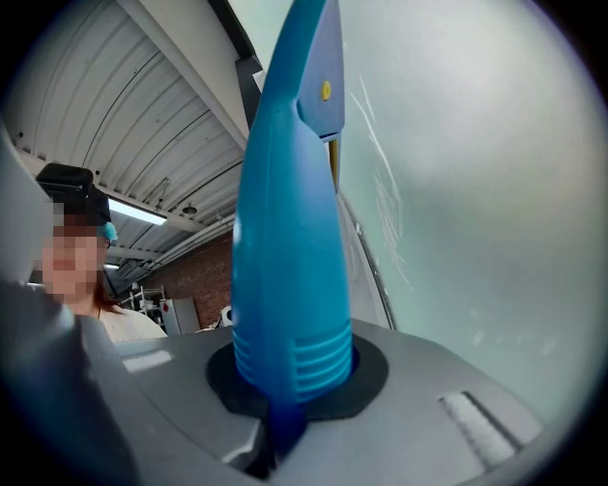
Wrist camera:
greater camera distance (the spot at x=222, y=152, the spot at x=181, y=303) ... spot at x=181, y=303
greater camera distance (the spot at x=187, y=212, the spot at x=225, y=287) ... spot at x=225, y=287
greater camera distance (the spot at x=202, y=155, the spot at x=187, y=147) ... spot at x=202, y=155
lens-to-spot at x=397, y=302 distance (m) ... 0.17
